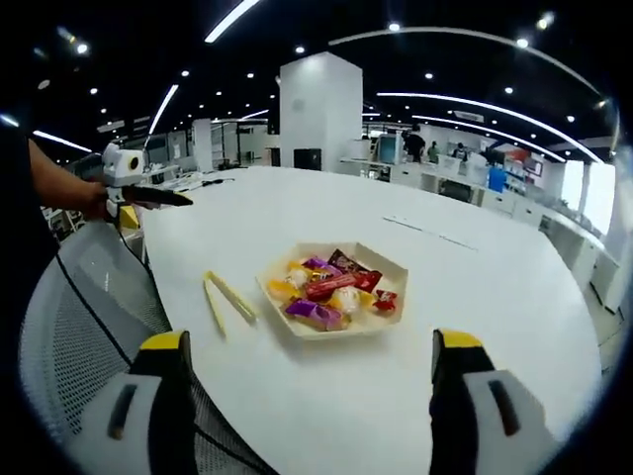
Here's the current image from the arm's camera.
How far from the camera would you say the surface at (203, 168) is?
523 cm

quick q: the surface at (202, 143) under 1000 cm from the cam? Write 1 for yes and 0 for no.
1

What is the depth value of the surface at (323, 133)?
273 cm

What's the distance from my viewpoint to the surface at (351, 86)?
274 cm

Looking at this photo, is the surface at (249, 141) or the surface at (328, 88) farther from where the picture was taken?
the surface at (249, 141)

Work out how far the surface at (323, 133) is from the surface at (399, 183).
132 cm

